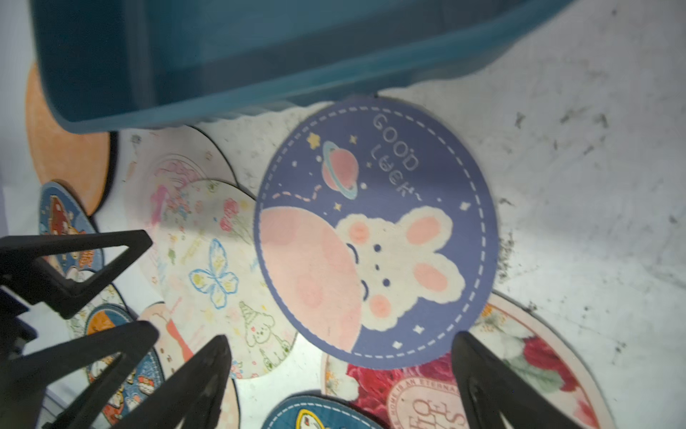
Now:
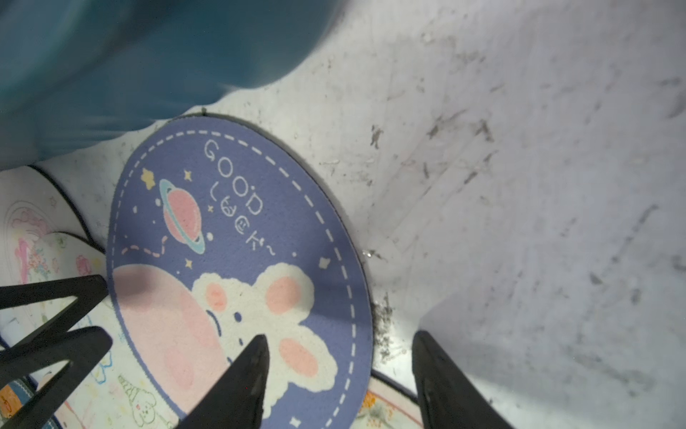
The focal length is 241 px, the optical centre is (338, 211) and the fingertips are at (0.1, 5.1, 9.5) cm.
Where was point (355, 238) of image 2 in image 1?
[492, 189]
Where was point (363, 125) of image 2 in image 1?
[510, 112]
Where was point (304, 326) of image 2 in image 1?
[439, 253]
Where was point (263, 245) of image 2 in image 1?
[412, 193]
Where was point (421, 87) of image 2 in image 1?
[559, 90]
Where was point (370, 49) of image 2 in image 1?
[524, 63]
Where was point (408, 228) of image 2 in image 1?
[536, 183]
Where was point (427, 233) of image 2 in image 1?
[550, 187]
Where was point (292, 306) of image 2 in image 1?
[431, 238]
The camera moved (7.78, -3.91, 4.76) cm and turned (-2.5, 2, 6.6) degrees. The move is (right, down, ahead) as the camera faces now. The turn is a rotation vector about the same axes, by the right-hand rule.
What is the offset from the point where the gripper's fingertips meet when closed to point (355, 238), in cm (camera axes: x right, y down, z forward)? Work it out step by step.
In image 1: (492, 189)
Lens distortion: small
Corrected for the turn = (492, 189) rotated by (2.5, -2, -6.6) degrees = (477, 162)
Disparity in x = 477 - 355 = 122 px
Pixels from centre = 477 - 338 = 139 px
Depth = (focal length × move right - pixels from centre × move ahead) / disparity = (241 × 7.78 - 139 × 4.76) / 122 = (1874.98 - 661.64) / 122 = 1213.34 / 122 = 9.9 cm
Right of the camera = (x - centre x) × depth / focal length = (355 - 338) × 9.9 / 241 = 0.7 cm
Down from the camera = (y - centre y) × depth / focal length = (238 - 211) × 9.9 / 241 = 1.1 cm
Offset = (right, down, depth) - fingertips = (0.7, 1.1, 9.9) - (0.1, 5.1, 9.5) = (0.6, -4.0, 0.4) cm
Would the fingertips close on that exact spot? no
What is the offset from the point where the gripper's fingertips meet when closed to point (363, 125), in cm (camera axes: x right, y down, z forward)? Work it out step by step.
In image 1: (510, 112)
Lens distortion: small
Corrected for the turn = (510, 112) rotated by (2.5, -2, -6.6) degrees = (488, 83)
Disparity in x = 488 - 363 = 125 px
Pixels from centre = 488 - 338 = 150 px
Depth = (focal length × move right - pixels from centre × move ahead) / disparity = (241 × 7.78 - 150 × 4.76) / 125 = (1874.98 - 714) / 125 = 1160.98 / 125 = 9.3 cm
Right of the camera ≈ 0.9 cm
Down from the camera ≈ -3.1 cm
Offset = (right, down, depth) - fingertips = (0.9, -3.1, 9.3) - (0.1, 5.1, 9.5) = (0.8, -8.2, -0.2) cm
Would the fingertips close on that exact spot? no
